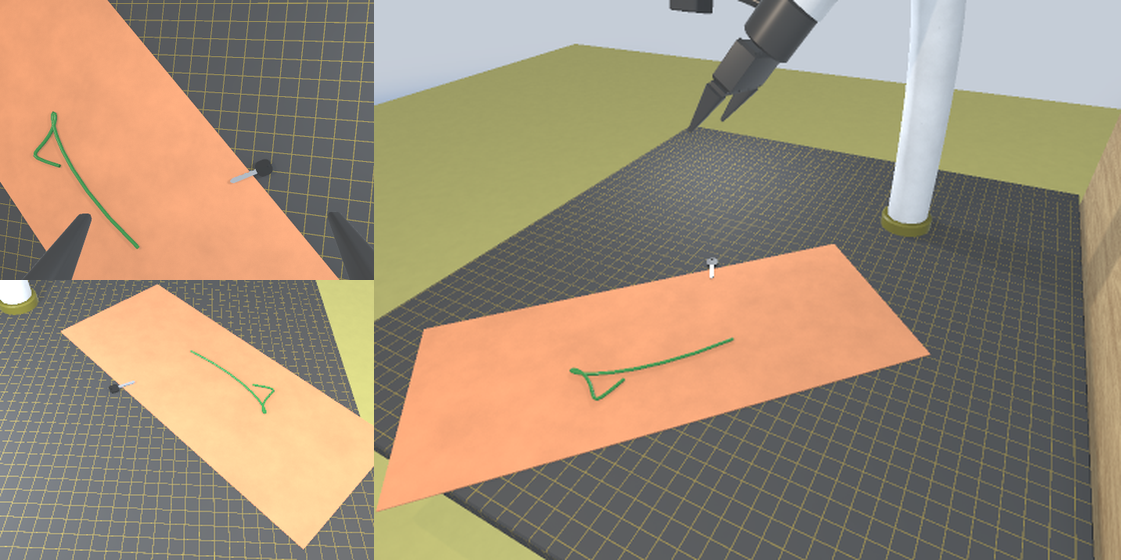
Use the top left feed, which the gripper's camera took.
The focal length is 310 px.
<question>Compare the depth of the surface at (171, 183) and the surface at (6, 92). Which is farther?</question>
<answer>surface at (6, 92)</answer>
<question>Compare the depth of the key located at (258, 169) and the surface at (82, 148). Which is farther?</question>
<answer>surface at (82, 148)</answer>
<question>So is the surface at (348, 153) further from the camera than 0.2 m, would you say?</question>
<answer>yes</answer>
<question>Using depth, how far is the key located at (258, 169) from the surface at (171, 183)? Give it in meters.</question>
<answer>0.110</answer>
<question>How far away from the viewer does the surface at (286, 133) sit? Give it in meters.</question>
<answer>0.356</answer>
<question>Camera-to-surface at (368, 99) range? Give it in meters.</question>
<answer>0.334</answer>
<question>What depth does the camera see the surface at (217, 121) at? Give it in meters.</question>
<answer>0.379</answer>
